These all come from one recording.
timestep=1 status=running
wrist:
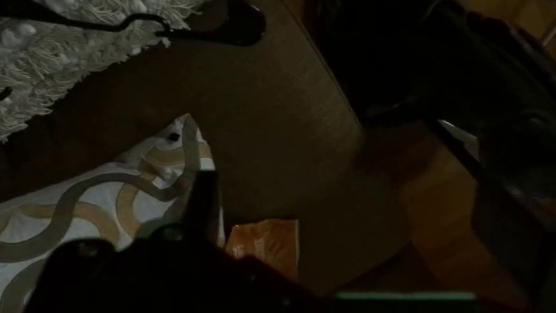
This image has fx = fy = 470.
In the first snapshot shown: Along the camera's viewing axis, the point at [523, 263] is 137mm out.
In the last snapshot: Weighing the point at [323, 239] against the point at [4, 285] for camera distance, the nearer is the point at [4, 285].
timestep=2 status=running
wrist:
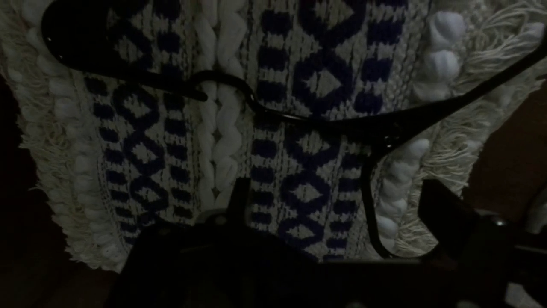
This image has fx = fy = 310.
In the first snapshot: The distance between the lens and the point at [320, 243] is 786mm.
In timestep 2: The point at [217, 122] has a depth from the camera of 222mm.
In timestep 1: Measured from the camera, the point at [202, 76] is 626mm away.
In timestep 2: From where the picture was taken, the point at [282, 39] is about 196mm away.
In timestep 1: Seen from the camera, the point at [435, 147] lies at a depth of 1281mm.
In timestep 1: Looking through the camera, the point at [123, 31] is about 479mm away.
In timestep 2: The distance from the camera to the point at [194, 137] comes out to 241mm.
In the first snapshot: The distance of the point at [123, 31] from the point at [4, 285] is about 316mm.
